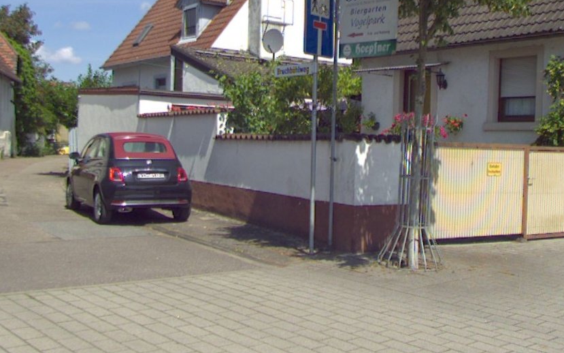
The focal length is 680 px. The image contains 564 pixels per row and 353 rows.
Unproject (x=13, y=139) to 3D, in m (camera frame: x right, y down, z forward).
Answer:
(-16.95, -2.28, 42.45)

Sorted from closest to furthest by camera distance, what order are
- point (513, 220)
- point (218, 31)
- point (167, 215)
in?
point (513, 220), point (167, 215), point (218, 31)

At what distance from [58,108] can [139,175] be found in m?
12.0

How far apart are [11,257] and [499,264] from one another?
5.88 m

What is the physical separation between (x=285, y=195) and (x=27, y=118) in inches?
1489

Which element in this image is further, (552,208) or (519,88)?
(519,88)

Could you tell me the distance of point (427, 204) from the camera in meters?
9.83

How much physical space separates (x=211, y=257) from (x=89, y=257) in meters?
1.47

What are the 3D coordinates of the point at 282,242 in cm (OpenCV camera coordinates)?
(0, 91, 968)

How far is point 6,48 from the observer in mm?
38843

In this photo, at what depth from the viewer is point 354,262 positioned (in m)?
8.21

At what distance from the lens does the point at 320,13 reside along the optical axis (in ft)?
29.0

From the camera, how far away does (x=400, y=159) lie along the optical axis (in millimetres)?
9063

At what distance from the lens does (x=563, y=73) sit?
12179 mm

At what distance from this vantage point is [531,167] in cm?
1082

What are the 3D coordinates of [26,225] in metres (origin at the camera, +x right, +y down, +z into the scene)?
(-4.02, 0.73, 10.59)

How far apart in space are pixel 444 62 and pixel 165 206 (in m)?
6.82

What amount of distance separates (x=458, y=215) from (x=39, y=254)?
5912mm

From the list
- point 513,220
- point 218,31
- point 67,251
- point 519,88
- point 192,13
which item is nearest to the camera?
point 67,251

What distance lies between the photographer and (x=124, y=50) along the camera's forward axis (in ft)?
101

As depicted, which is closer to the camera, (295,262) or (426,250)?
(295,262)

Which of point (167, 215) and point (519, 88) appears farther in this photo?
point (519, 88)

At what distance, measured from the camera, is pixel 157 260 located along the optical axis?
26.4ft
